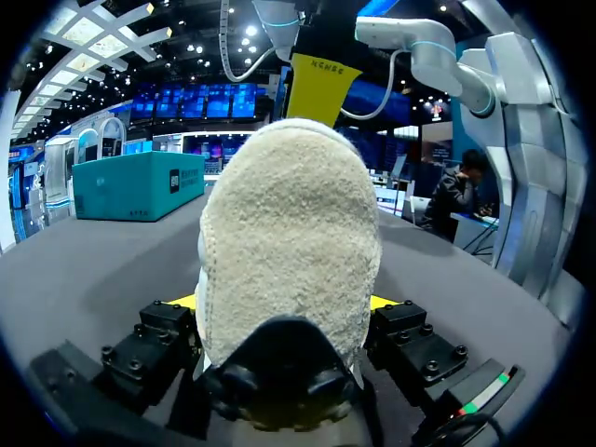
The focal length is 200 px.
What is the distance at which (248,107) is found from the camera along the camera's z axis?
15.820ft

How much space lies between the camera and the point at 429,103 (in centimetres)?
334.5

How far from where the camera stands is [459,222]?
0.83m

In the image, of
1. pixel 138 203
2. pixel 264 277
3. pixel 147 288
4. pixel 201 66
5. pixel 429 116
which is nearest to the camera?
pixel 264 277

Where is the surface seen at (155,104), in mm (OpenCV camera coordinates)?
(-4110, -3549, 4036)

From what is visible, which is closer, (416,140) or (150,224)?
(150,224)

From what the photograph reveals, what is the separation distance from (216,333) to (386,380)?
0.10 metres

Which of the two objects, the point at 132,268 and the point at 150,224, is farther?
the point at 150,224

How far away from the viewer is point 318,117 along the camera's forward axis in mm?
164

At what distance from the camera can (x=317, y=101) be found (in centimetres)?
15.4

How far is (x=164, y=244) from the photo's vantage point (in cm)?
23.8

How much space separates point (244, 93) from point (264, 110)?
0.80 metres

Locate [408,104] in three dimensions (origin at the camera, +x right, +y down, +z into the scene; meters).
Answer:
(1.714, -1.743, 2.143)

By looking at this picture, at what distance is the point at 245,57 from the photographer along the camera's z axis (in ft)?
12.34

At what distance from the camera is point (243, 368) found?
4.5 centimetres

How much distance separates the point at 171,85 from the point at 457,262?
6782mm

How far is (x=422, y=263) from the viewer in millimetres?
235

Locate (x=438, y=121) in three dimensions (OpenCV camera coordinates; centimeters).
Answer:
(362.4, -251.8, 339.4)

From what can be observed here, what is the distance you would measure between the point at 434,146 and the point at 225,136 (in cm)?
570.3

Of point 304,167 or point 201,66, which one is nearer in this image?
point 304,167

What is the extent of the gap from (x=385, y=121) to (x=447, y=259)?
267.9 cm

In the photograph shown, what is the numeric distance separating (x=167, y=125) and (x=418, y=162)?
7.17 metres

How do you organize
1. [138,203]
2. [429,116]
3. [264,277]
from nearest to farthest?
[264,277], [138,203], [429,116]
